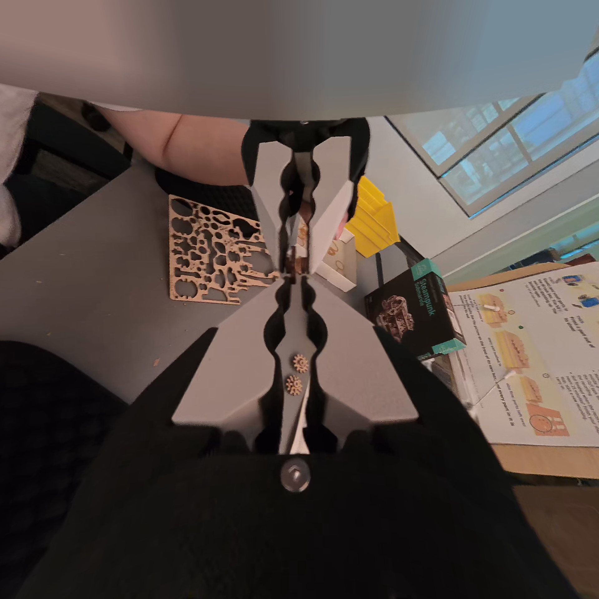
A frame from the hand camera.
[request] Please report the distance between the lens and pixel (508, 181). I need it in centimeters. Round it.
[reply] 279cm from the camera.
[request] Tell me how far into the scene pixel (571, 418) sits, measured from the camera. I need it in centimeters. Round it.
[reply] Roughly 33cm from the viewpoint.
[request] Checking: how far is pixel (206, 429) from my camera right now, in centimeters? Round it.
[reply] 6cm, roughly.
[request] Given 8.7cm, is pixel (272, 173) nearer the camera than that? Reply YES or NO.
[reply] NO
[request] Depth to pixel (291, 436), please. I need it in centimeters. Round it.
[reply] 34cm, roughly.
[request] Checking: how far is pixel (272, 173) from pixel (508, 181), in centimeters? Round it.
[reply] About 373cm, straight-line.
